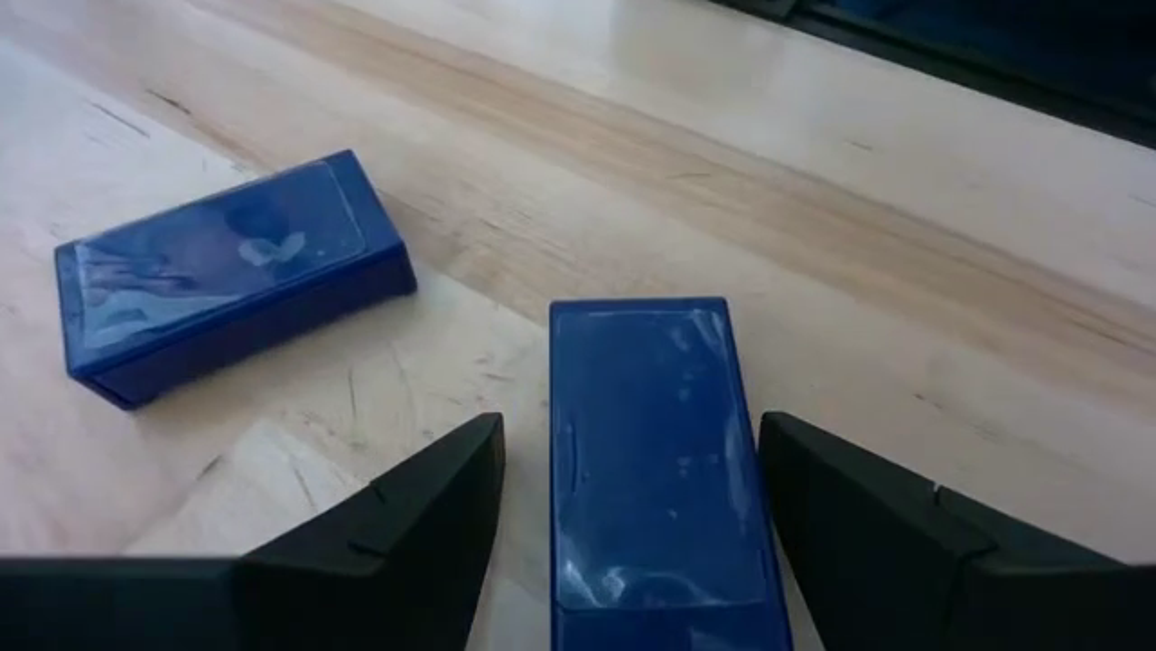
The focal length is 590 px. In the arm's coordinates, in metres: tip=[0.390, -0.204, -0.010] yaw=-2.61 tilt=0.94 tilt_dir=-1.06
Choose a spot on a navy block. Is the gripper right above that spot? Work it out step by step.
Navy block: at (660, 460)
Where the gripper would land: (637, 433)
Offset right in the picture ≈ 0.002 m
Offset up in the picture ≈ -0.010 m
Picture right, in the arm's axes = (cos(yaw), sin(yaw)) = (cos(-2.61), sin(-2.61)) = (-0.862, -0.507)
Picture up, in the arm's axes = (-sin(yaw), cos(yaw)) = (0.507, -0.862)
Move = offset right × picture right + offset up × picture up = 0.002 × (-0.862, -0.507) + (-0.010) × (0.507, -0.862) = (-0.007, 0.008) m
Target = tip + move = (0.390, -0.204) + (-0.007, 0.008) = (0.383, -0.196) m
Length of the move = √((-0.007)² + 0.008²) = 0.011 m
Lined up (within 0.02 m)? 0.011 < 0.02, so yes
